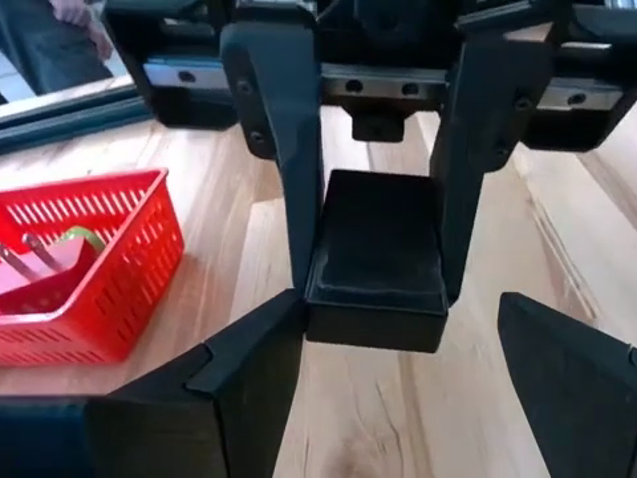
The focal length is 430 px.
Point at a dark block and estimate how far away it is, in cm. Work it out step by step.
Position in the image: (376, 287)
Edge pixels: (315, 255), (440, 266)
Size in pixels = √((440 − 315)² + (266 − 255)²) = 125 px
Real size ≈ 3.3 cm
Depth = focal length × real size ÷ size in pixels = 430 × 3.3 ÷ 125 = 11.4 cm
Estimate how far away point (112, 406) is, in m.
0.04
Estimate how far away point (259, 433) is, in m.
0.07
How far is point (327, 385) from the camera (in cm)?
19.4
